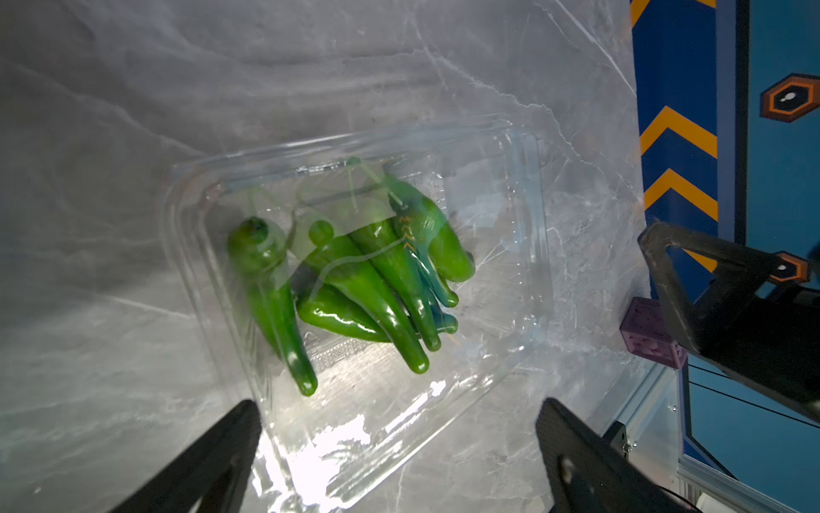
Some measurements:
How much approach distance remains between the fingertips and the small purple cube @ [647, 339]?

21.6cm.

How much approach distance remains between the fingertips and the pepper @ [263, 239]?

6.1cm.

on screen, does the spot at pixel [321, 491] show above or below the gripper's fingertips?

Below.

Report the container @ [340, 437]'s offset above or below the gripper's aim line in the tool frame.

9.8cm down.

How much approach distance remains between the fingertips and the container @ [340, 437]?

5.5cm.

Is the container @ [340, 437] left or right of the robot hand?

Left.

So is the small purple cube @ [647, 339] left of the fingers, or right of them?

Right.

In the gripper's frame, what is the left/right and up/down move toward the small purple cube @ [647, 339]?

31.3cm right, then 16.8cm down.

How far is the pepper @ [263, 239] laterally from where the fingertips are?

6.5cm left.

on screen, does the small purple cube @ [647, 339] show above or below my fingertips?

Above.

